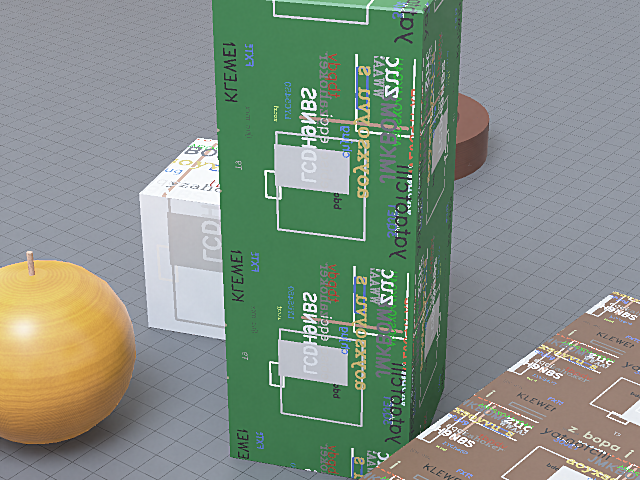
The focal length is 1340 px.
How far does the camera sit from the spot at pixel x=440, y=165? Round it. 0.52 m
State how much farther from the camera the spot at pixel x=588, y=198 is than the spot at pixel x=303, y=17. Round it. 0.32 m
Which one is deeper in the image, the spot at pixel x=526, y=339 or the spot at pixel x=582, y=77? The spot at pixel x=582, y=77
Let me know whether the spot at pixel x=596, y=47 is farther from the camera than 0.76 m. Yep
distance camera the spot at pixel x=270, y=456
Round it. 0.55 m
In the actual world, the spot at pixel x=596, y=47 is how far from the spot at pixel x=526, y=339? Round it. 0.44 m
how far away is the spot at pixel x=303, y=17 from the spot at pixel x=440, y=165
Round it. 0.09 m
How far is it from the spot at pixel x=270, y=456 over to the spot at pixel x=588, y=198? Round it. 0.31 m
